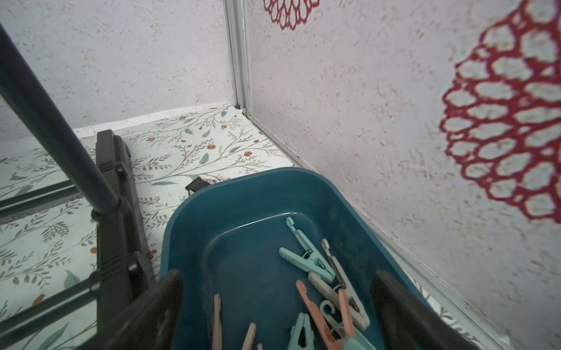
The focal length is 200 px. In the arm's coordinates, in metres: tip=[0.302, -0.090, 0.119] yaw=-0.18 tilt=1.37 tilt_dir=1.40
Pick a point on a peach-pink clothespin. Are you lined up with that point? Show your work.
Peach-pink clothespin: at (316, 315)
Spot straight below the gripper: (281, 346)
Error right in the image ≈ 0.030 m
Error up in the image ≈ 0.019 m
Image right, in the arm's axes = (cos(yaw), sin(yaw)) = (cos(-0.18), sin(-0.18)) = (0.984, -0.179)
Image up, in the arm's axes = (-sin(yaw), cos(yaw)) = (0.179, 0.984)
Move = error right * image right + error up * image up = 0.030 * (0.984, -0.179) + 0.019 * (0.179, 0.984) = (0.033, 0.013) m
Goal = tip + move = (0.302, -0.090) + (0.033, 0.013) = (0.335, -0.077) m
Distance to move = sqrt(0.033^2 + 0.013^2) = 0.035 m
Lined up (within 0.02 m)? 0.035 >= 0.02, so no
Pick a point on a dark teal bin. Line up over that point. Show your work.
Dark teal bin: at (226, 230)
Spot straight below the gripper: (281, 346)
Error right in the image ≈ -0.064 m
Error up in the image ≈ 0.097 m
Image right, in the arm's axes = (cos(yaw), sin(yaw)) = (cos(-0.18), sin(-0.18)) = (0.984, -0.179)
Image up, in the arm's axes = (-sin(yaw), cos(yaw)) = (0.179, 0.984)
Move = error right * image right + error up * image up = -0.064 * (0.984, -0.179) + 0.097 * (0.179, 0.984) = (-0.046, 0.107) m
Goal = tip + move = (0.302, -0.090) + (-0.046, 0.107) = (0.256, 0.017) m
Distance to move = sqrt((-0.046)^2 + 0.107^2) = 0.116 m
Lined up already (within 0.02 m)? 0.116 >= 0.02, so no
